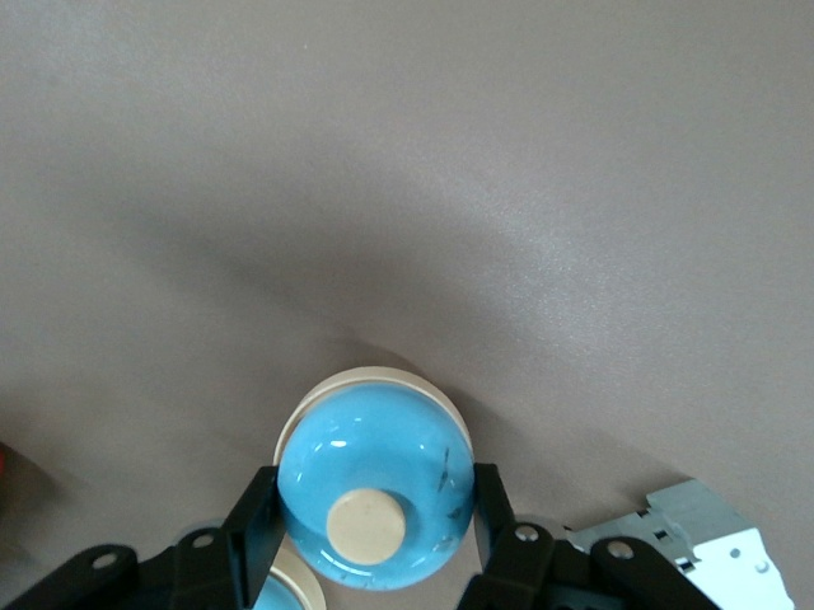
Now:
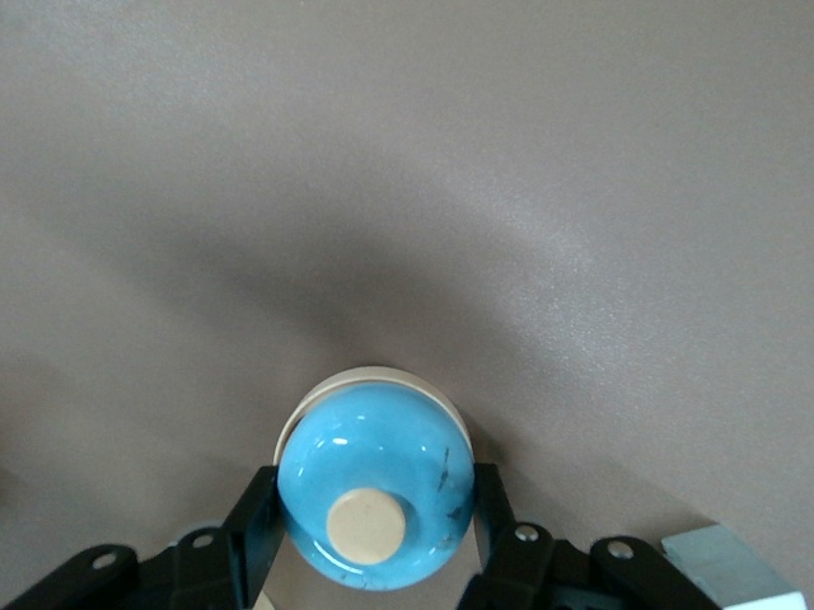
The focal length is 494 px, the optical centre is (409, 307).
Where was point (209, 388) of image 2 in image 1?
[244, 391]
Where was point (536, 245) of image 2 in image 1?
[524, 249]
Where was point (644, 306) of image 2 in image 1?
[621, 297]
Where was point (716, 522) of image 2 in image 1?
[692, 478]
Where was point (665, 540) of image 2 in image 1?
[649, 496]
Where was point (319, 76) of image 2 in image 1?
[324, 109]
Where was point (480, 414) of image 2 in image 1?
[484, 399]
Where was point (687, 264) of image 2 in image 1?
[657, 258]
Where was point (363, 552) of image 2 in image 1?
moved
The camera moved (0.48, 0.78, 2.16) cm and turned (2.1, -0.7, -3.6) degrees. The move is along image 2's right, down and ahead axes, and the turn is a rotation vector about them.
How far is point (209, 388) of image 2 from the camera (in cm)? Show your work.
Same point in image 1: (244, 391)
Lens distortion: small
With the camera's turn undone = (244, 391) rotated by (-2.1, 0.7, 3.6) degrees = (244, 399)
Shift in x = 244 - 209 = 35 px
Pixels from centre = 244 - 409 = -165 px
Depth = (focal length * move right - pixels from centre * move ahead) / shift = (494 * 0.48 - (-165) * 2.16) / 35 = (237.12 - (-356.4)) / 35 = 593.52 / 35 = 17.0 cm
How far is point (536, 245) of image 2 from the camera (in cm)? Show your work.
Same point in image 1: (524, 249)
Lens distortion: small
With the camera's turn undone = (524, 249) rotated by (-2.1, 0.7, 3.6) degrees = (533, 275)
Shift in y = 275 - 245 = 30 px
Pixels from centre = 275 - 307 = -32 px
Depth = (focal length * move down - pixels from centre * move ahead) / shift = (494 * 0.78 - (-32) * 2.16) / 30 = (385.32 - (-69.12)) / 30 = 454.44 / 30 = 15.1 cm
